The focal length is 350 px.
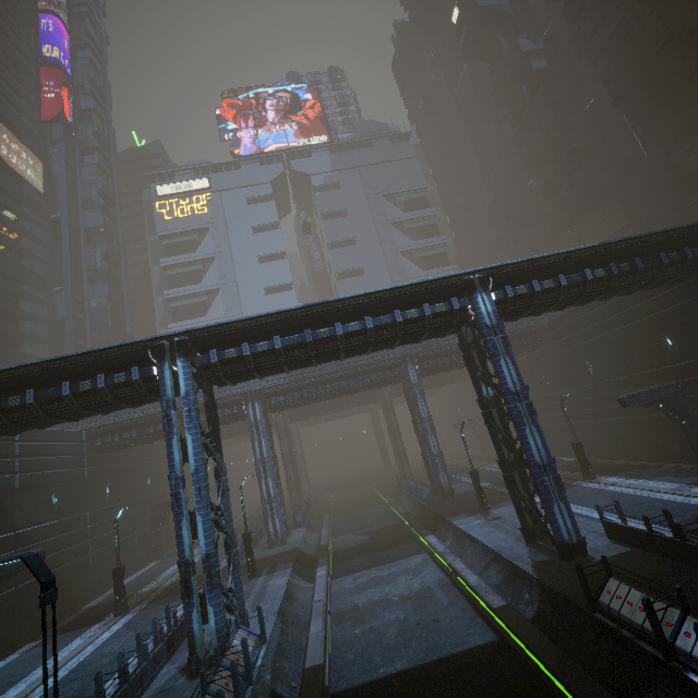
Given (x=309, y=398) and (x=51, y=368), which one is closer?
(x=51, y=368)

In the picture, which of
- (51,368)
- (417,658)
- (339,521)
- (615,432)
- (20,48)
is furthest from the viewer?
(20,48)

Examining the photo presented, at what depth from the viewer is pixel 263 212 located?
62594mm

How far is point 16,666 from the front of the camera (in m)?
16.4

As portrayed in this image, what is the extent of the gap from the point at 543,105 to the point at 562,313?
92.5 ft

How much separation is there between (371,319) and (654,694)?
1310 centimetres

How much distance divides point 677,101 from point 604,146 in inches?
358

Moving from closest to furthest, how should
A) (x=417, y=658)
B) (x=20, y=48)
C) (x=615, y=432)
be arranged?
1. (x=417, y=658)
2. (x=615, y=432)
3. (x=20, y=48)

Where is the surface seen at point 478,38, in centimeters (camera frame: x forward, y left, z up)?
(4722, -1749, 4198)

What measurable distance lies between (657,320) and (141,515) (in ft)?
141

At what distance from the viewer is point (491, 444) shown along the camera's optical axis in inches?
1868

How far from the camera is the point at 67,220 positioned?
5172 cm

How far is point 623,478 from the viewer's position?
21.8 metres

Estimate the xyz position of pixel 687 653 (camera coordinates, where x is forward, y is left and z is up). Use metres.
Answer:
(7.47, -7.25, -6.52)

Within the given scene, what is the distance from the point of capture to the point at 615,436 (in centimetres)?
2642

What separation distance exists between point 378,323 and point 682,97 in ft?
116

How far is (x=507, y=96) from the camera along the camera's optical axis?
47062mm

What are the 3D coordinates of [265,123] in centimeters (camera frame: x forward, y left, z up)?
(6756, 1615, 4360)

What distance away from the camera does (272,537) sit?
86.3 ft

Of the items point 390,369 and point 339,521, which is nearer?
point 390,369

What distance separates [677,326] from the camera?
66.4 ft

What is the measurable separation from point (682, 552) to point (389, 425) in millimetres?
35545

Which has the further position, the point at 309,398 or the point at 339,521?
the point at 339,521
